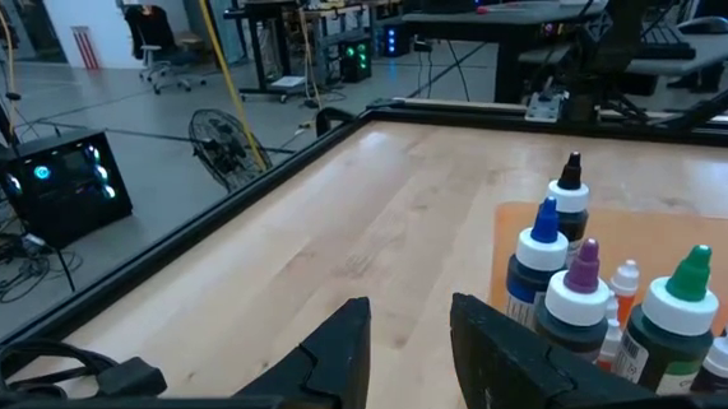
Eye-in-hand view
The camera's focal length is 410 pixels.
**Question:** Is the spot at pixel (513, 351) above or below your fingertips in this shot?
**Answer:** below

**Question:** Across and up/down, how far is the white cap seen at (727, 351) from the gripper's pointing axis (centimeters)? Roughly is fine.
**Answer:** right: 19 and down: 9

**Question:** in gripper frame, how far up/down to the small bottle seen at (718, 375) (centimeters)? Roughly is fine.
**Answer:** down: 10

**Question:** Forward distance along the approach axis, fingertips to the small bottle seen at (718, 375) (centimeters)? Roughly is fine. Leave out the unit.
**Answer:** 10

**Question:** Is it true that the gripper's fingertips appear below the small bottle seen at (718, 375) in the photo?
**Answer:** no

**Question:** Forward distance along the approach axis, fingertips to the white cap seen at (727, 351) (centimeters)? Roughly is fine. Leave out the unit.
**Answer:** 10

